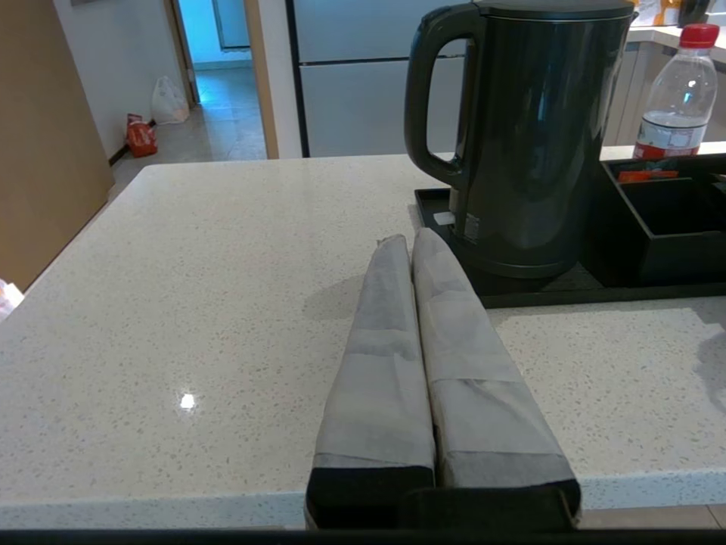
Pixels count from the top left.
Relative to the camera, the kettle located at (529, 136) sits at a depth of 432 mm.
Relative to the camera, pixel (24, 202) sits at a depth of 2153 mm.
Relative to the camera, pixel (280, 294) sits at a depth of 501 mm.
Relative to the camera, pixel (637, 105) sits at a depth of 2008 mm.
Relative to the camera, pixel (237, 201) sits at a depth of 687 mm.
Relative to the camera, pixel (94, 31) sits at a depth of 3313 mm.
